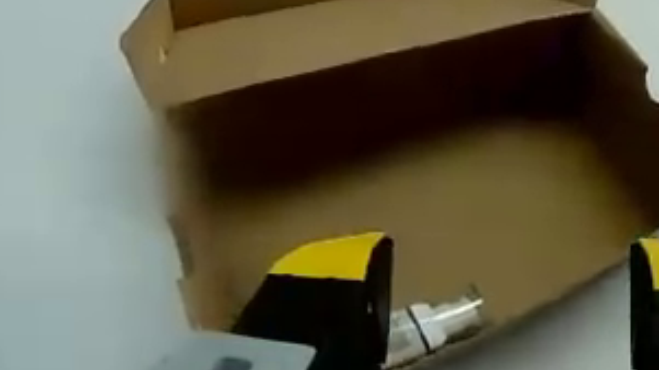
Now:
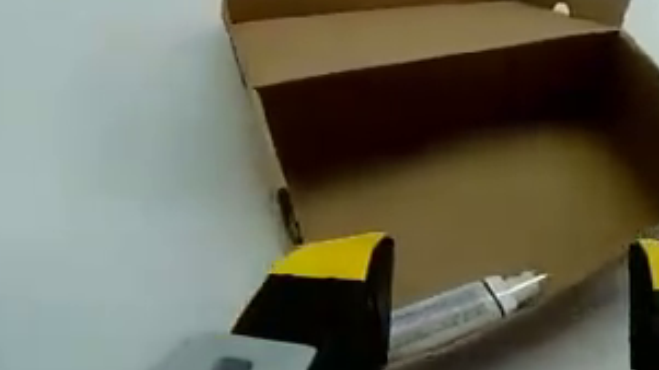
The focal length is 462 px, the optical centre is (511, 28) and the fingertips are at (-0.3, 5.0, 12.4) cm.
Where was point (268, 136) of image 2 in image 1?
[175, 159]
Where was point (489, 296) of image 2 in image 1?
[411, 324]
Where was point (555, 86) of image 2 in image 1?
[525, 76]
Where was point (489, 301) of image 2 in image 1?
[411, 329]
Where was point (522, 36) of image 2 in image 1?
[482, 23]
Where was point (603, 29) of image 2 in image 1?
[573, 11]
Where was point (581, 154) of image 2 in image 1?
[559, 154]
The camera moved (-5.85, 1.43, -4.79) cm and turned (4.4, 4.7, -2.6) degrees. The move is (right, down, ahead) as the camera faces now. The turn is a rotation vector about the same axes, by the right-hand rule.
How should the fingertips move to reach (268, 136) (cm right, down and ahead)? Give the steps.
Match in image 1: (175, 159)
Lens distortion: too large to triangulate
Depth by eye ≈ 19.3 cm
Right of the camera ≈ -11.5 cm
Down from the camera ≈ 5.1 cm
Offset = (right, down, depth) − fingertips = (-11.5, 5.1, 19.3) − (-0.3, 5.0, 12.4) = (-11.2, 0.1, 6.9) cm
Between the fingers? no
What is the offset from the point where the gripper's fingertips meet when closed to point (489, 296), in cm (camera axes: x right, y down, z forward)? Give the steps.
Match in image 1: (411, 324)
Lens distortion: too large to triangulate
Depth by eye ≈ 22.8 cm
Right of the camera ≈ -1.3 cm
Down from the camera ≈ 15.0 cm
Offset = (right, down, depth) − fingertips = (-1.3, 15.0, 22.8) − (-0.3, 5.0, 12.4) = (-1.0, 10.0, 10.4) cm
Between the fingers? no
